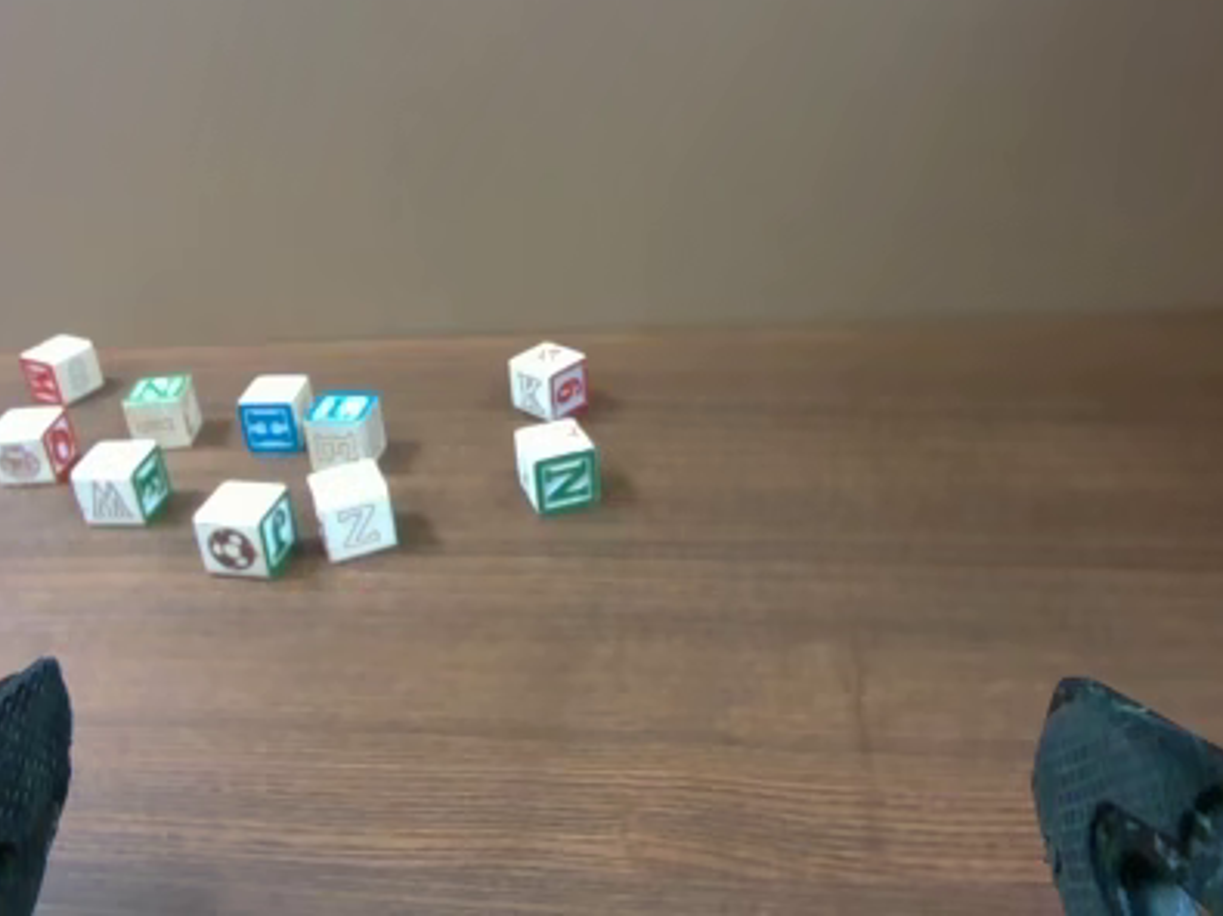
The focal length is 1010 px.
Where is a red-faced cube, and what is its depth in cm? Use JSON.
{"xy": [546, 372], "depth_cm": 52.2}
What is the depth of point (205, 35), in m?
0.580
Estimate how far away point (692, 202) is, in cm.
60.2
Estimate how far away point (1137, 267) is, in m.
0.596
